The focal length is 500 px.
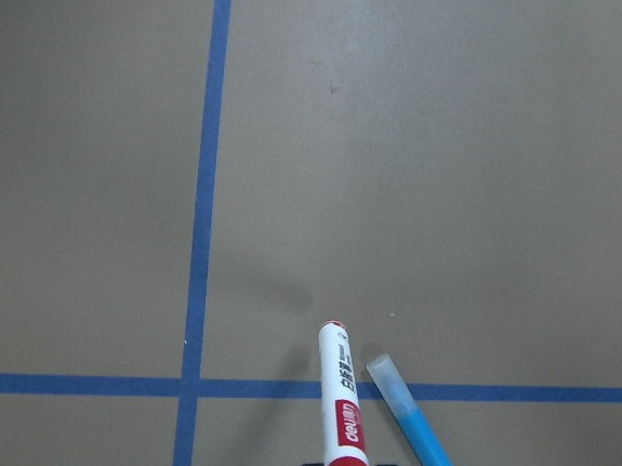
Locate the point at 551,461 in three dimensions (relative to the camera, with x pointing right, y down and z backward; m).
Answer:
(0.146, 0.139, -0.306)

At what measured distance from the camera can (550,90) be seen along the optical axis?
328 mm

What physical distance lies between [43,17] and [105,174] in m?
0.09

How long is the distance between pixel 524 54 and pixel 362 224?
0.16 meters

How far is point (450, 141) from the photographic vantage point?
0.31m

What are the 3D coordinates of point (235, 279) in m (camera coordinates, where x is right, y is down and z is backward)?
(-0.041, 0.025, -0.271)

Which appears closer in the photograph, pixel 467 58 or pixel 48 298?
pixel 48 298

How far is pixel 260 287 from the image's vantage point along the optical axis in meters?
0.27

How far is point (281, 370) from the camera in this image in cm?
27.3

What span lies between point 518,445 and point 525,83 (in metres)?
0.23

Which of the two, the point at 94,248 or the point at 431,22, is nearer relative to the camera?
the point at 94,248

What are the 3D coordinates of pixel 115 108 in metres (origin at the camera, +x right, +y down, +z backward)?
(-0.103, -0.066, -0.265)

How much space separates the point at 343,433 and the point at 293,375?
102 millimetres

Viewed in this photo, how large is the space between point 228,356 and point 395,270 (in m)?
0.10

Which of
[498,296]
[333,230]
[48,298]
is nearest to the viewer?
[48,298]

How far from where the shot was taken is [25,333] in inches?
9.70

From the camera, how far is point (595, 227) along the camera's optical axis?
0.33 metres

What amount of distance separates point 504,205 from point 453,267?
0.174ft

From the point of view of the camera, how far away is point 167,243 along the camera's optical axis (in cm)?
26.5

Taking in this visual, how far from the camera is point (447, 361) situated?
0.969 ft

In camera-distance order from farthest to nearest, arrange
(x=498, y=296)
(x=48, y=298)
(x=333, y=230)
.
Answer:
(x=498, y=296) > (x=333, y=230) > (x=48, y=298)

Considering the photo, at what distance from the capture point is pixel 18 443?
0.24 m

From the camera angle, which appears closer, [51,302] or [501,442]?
[51,302]
